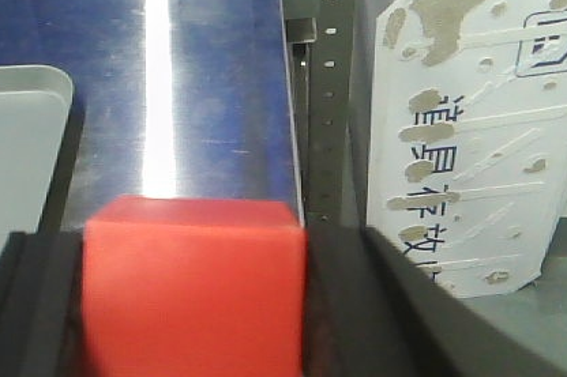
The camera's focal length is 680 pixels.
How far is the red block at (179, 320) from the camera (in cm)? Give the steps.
Physical size ≈ 3.2 cm
Opposite edges: (82, 318), (301, 323)
Size in pixels = √((301 - 82)² + (323 - 318)²) = 219 px
Distance from the camera = focal length · physical size / size in pixels = 680 · 3.2 / 219 = 9.9 cm
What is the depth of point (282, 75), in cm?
45.7
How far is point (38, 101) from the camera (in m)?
0.461
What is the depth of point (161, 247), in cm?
9.9
